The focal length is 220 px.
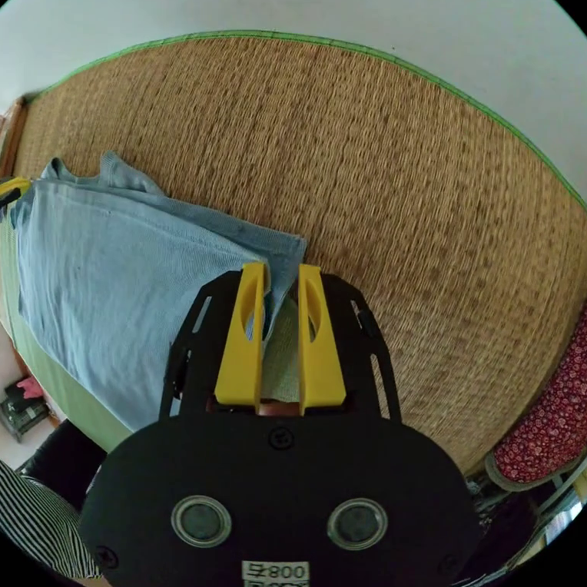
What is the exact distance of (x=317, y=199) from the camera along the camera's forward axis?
17.2cm

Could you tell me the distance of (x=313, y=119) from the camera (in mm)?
152

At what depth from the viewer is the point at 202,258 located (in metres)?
0.18

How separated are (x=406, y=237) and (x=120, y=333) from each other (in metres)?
0.33

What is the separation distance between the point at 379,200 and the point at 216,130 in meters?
0.17

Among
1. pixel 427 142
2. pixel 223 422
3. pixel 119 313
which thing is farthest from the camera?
pixel 119 313

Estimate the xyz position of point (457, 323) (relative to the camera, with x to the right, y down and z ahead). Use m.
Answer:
(0.167, 0.033, 0.185)

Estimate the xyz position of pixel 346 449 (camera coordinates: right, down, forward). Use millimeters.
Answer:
(14, 40, 47)

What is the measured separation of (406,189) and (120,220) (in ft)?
0.95

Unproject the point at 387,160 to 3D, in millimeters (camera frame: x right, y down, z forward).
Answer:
(83, -112, 155)

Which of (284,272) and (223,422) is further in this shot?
(284,272)

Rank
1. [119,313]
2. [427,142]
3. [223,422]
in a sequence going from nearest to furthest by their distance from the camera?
[223,422] → [427,142] → [119,313]

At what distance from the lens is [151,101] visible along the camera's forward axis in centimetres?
15.1

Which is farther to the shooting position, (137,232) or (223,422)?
(137,232)

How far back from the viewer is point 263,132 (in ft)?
0.52

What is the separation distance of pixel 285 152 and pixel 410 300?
0.17 metres

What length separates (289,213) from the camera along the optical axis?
179 mm

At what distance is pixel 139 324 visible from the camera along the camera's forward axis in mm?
211

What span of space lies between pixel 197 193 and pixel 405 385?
0.29m

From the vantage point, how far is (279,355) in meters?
0.21

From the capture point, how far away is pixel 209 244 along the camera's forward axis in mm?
180

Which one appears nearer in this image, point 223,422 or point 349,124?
point 223,422

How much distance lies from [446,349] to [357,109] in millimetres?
249
